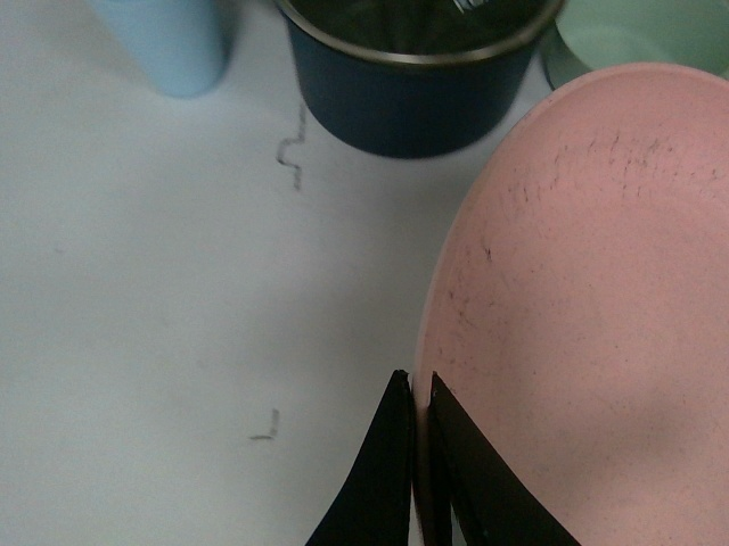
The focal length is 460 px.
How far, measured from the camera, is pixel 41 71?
33.3 centimetres

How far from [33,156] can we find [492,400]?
1.100ft

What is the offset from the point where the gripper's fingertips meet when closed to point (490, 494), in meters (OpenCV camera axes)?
(0.010, 0.010, -0.035)

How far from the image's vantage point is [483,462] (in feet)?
0.239

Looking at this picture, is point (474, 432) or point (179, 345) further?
point (179, 345)

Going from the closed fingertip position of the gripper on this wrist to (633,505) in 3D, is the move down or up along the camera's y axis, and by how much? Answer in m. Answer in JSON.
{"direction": "down", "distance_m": 0.049}

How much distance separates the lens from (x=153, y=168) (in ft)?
0.981

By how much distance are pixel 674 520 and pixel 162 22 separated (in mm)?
334

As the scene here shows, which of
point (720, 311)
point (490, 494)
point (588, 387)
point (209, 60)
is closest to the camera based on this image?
point (490, 494)

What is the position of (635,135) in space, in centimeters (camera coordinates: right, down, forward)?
(9.3, -5.0, 15.5)

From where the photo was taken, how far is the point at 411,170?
0.300 metres

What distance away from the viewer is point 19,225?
0.284 metres

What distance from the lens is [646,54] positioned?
332mm

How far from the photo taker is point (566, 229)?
0.147 metres

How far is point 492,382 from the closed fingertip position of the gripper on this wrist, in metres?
0.037

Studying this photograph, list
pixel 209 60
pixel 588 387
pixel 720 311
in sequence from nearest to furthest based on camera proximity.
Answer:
1. pixel 588 387
2. pixel 720 311
3. pixel 209 60

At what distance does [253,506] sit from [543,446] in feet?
0.505

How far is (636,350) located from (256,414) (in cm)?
17.9

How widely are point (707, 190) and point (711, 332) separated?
0.054 m

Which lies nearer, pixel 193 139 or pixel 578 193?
pixel 578 193

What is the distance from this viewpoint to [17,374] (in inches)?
9.76

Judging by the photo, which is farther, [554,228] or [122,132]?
[122,132]

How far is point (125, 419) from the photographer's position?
23.8cm

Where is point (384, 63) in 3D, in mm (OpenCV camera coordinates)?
(10, -105, 219)

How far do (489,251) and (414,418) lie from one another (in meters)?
0.064

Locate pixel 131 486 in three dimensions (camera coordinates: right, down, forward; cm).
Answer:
(-11.7, 10.4, 22.6)

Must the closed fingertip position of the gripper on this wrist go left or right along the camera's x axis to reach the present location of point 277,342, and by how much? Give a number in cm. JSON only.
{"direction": "left", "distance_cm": 5.8}
